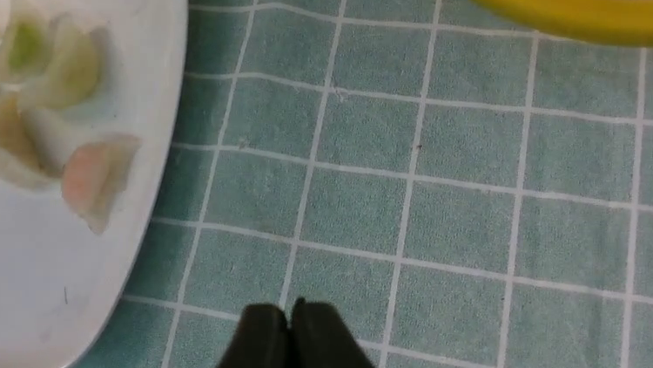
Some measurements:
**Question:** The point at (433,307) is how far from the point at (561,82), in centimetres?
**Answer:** Around 12.1 cm, point to point.

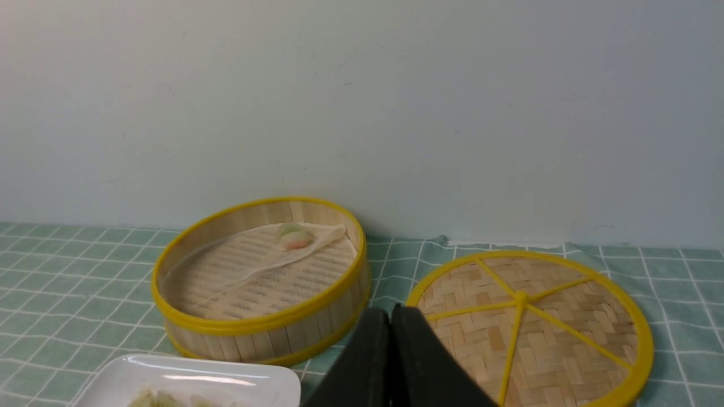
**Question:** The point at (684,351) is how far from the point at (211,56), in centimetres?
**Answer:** Around 63.0 cm, point to point.

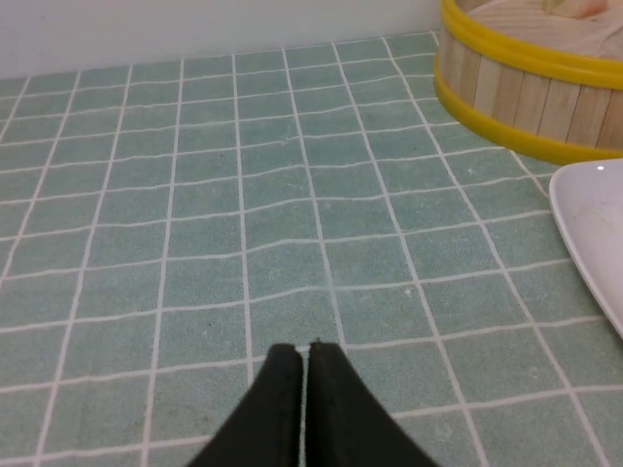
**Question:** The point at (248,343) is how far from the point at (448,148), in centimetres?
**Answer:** Around 21.1 cm, point to point.

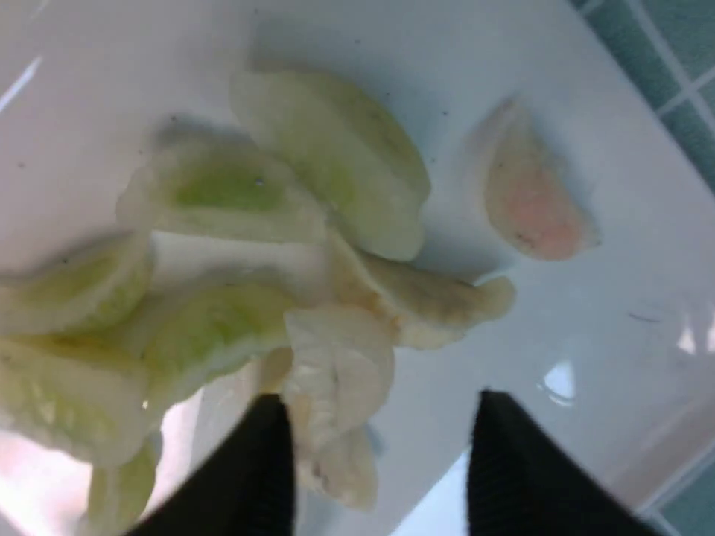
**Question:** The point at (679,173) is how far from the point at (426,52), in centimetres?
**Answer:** Around 8.2 cm, point to point.

